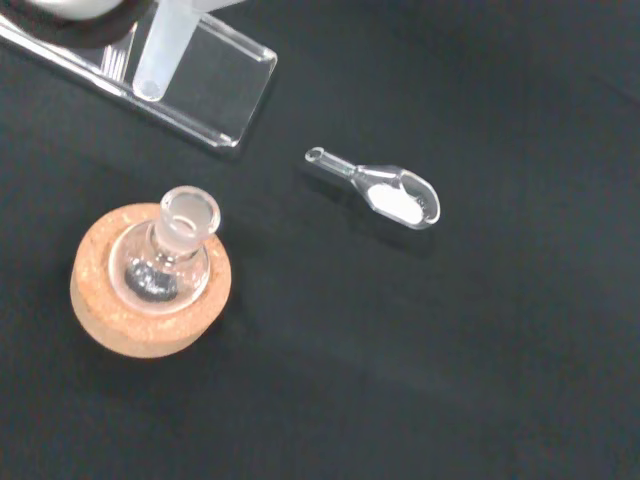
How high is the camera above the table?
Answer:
The camera is at 327 millimetres.
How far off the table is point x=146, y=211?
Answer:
Its height is 31 millimetres.
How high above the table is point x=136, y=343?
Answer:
Its height is 23 millimetres.
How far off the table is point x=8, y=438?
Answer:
It's 0 millimetres up.
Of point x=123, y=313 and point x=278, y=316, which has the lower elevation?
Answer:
It's point x=278, y=316.
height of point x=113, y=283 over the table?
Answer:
Its height is 32 millimetres.
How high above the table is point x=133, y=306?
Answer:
It's 31 millimetres up.
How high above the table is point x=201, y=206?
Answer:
It's 87 millimetres up.
